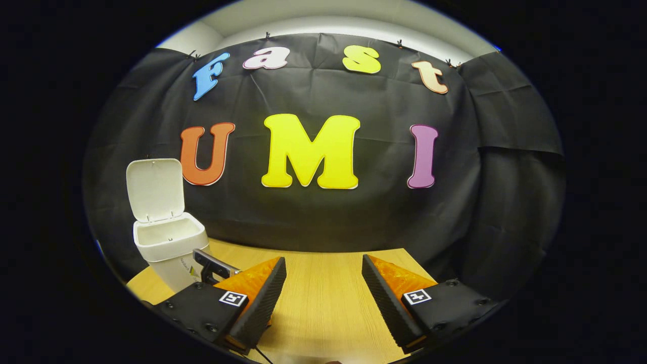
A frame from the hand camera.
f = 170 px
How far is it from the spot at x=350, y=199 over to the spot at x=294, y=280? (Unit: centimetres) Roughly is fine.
Roughly 42 cm
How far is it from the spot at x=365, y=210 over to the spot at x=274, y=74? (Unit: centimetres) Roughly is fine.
Roughly 82 cm
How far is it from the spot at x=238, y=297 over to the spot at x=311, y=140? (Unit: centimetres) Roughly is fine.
Roughly 61 cm
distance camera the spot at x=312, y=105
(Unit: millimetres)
Roughly 589 mm
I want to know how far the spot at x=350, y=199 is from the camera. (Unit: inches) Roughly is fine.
Roughly 25 in
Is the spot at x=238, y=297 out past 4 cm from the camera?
Yes
